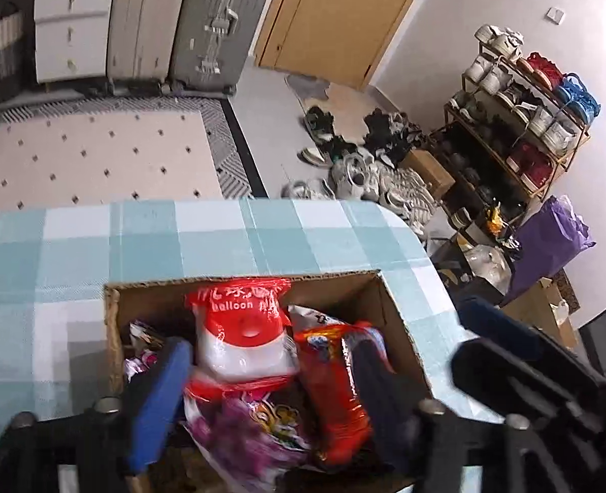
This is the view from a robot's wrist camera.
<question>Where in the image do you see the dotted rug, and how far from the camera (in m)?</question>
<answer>(51, 158), 0.9 m</answer>
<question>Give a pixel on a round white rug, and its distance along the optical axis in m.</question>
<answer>not found</answer>
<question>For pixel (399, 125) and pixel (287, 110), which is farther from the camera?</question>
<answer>pixel (399, 125)</answer>
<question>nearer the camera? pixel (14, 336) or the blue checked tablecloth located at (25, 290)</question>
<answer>pixel (14, 336)</answer>
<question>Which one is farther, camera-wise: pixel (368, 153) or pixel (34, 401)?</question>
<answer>pixel (368, 153)</answer>
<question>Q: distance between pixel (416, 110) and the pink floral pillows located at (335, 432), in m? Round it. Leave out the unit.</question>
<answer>not in the image</answer>
